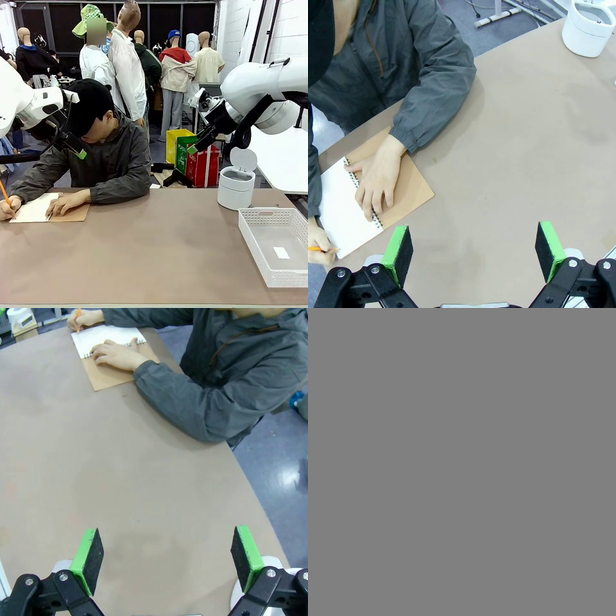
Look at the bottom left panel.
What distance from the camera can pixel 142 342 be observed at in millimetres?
661

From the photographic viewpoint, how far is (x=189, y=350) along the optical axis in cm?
70.6

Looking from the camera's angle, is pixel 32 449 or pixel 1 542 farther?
pixel 32 449

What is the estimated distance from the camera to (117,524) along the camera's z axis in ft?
1.497

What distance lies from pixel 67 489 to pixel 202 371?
1.687 ft

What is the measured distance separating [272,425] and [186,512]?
161.5 cm

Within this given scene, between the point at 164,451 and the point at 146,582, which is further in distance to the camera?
the point at 164,451

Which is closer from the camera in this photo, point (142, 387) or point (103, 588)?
point (103, 588)

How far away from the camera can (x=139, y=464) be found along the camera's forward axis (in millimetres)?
511

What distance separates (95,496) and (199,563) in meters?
0.257

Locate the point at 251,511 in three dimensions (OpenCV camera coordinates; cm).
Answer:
(22.4, 11.4, 50.0)

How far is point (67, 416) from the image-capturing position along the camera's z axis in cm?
53.5

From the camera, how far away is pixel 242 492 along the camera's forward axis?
51.5 cm

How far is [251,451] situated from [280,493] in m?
0.389

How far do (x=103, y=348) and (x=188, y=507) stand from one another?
46.6 centimetres

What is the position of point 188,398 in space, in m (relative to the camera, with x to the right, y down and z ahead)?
(0.074, -0.140, 0.494)

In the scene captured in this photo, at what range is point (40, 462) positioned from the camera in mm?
484

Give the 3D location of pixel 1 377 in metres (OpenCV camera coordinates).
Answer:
(-0.459, -0.251, 0.560)

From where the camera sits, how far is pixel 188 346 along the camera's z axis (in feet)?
2.327

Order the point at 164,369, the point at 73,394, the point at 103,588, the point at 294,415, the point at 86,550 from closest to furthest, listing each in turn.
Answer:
the point at 86,550
the point at 103,588
the point at 164,369
the point at 73,394
the point at 294,415

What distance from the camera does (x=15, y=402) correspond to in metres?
0.535

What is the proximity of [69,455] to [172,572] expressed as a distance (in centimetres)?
33.0

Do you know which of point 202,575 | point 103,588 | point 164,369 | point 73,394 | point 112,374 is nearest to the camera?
point 103,588
